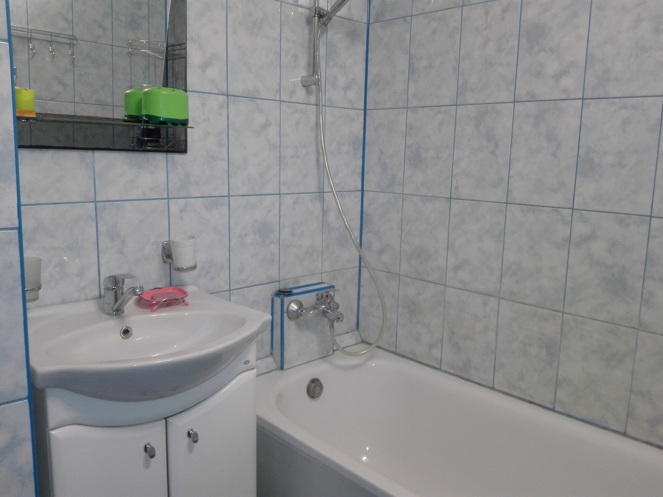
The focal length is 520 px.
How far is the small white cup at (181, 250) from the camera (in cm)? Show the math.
Edges: (181, 235), (181, 269)
Actual size ~ 9.5 cm
Size in pixels = 269 - 235 = 34 px
Distance = focal length * actual size / size in pixels = 520 * 9.5 / 34 = 145.3 cm
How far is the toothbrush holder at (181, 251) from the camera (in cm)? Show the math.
Edges: (179, 235), (179, 271)
Actual size ~ 10.0 cm
Size in pixels = 271 - 235 = 36 px
Distance = focal length * actual size / size in pixels = 520 * 10.0 / 36 = 144.4 cm
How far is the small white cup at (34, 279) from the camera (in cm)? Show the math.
Edges: (32, 256), (32, 302)
Actual size ~ 10.2 cm
Size in pixels = 302 - 256 = 46 px
Distance = focal length * actual size / size in pixels = 520 * 10.2 / 46 = 115.3 cm
